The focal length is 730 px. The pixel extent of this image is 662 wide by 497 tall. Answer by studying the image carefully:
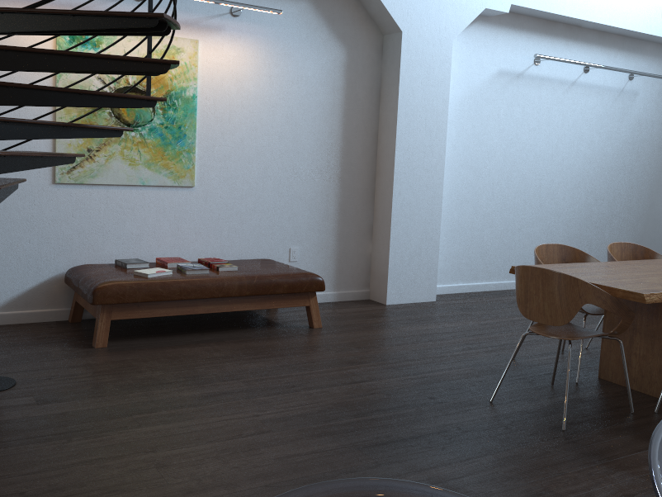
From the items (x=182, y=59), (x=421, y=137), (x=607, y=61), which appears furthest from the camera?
(x=607, y=61)

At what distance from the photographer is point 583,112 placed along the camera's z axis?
331 inches

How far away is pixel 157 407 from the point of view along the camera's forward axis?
12.9 feet

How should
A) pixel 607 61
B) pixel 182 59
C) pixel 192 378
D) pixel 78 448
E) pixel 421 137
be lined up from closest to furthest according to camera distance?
pixel 78 448
pixel 192 378
pixel 182 59
pixel 421 137
pixel 607 61

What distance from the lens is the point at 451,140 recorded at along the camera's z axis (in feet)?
24.5

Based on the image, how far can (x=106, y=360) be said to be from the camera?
4744mm

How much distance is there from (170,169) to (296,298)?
1.49 meters

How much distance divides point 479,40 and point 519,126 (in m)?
1.07

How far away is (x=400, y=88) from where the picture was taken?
264 inches

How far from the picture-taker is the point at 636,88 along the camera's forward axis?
348 inches

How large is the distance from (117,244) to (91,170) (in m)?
0.62

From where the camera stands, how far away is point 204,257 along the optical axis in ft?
20.6

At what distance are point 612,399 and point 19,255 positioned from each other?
4280 millimetres

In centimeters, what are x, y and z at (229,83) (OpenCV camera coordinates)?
(-85, -139, 619)

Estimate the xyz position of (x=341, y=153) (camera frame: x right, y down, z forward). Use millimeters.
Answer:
(97, -885, 6837)

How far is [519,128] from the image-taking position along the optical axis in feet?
26.1

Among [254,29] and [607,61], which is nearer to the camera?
[254,29]

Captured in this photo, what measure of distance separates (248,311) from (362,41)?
2705 mm

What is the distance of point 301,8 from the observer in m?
6.43

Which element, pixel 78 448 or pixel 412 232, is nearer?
pixel 78 448

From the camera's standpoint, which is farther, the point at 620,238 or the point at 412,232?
the point at 620,238

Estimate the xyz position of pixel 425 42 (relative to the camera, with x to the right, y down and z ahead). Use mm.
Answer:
(884, -1925, 6790)

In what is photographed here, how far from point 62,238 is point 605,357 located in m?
4.05
